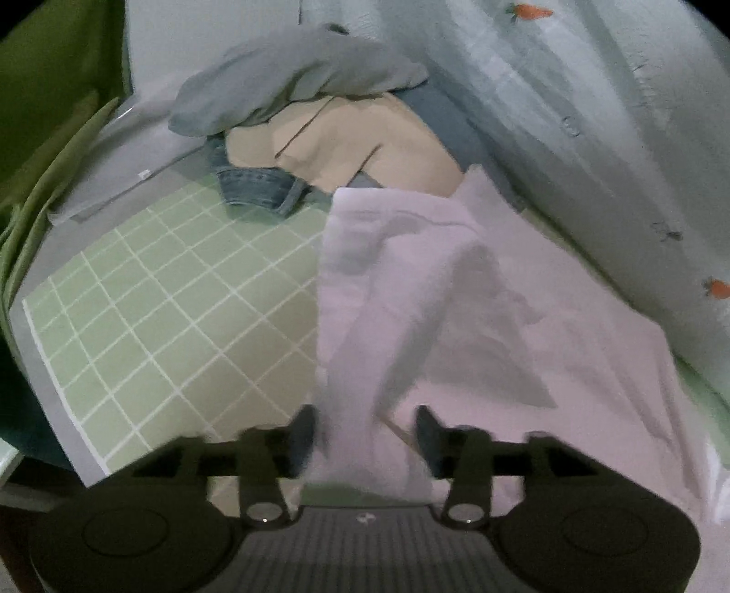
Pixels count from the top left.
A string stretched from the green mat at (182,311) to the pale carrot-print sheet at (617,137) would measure 54 centimeters.
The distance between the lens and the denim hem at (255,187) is 32 centimeters.
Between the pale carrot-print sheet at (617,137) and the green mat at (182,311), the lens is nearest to the green mat.
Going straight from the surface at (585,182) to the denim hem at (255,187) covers 44 centimeters.
